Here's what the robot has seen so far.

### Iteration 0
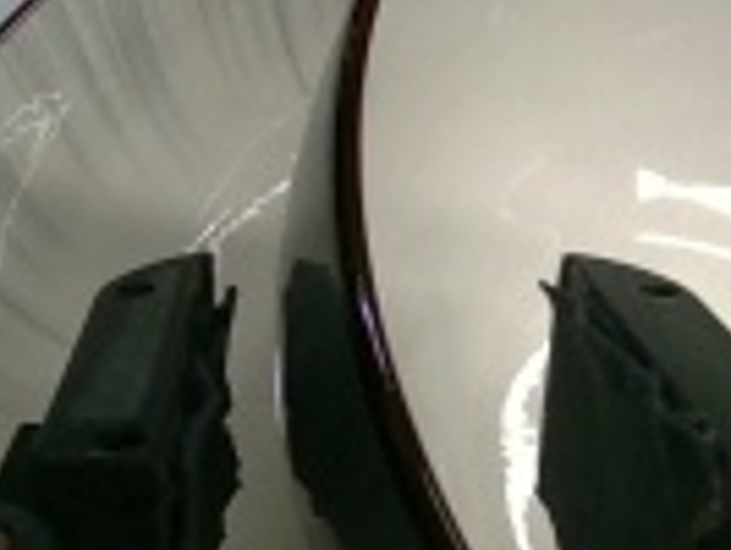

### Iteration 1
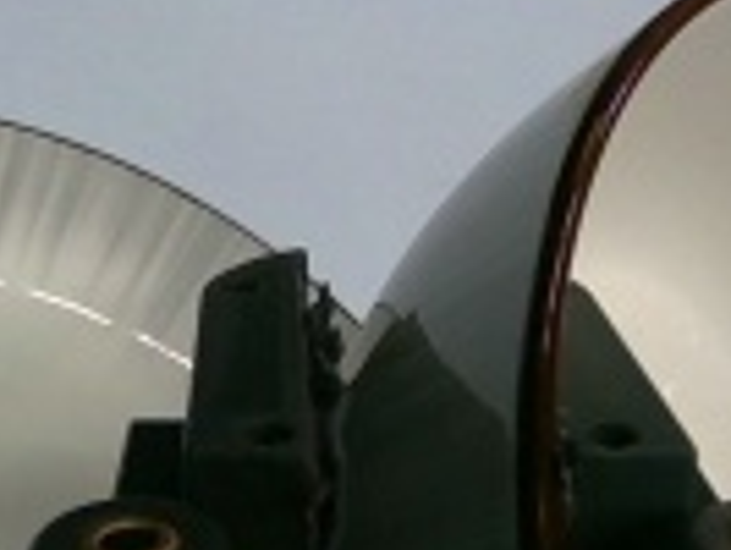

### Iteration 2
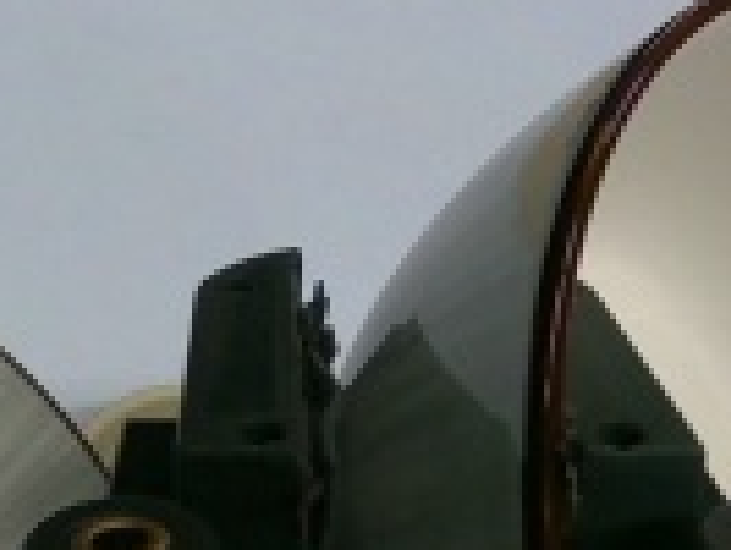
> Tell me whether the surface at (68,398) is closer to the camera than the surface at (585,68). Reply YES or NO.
YES
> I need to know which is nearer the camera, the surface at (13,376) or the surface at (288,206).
It looks like the surface at (13,376) is nearer.
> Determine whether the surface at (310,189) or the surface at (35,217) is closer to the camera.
The surface at (35,217), it seems.
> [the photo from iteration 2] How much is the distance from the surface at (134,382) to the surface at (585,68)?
Just about 248 mm.
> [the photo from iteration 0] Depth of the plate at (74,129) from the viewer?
Somewhere near 132 mm.
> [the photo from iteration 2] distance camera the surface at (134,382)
It's about 239 mm away.
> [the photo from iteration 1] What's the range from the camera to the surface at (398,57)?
Looks like 345 mm.
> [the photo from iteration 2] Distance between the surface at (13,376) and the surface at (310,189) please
I get 136 mm.
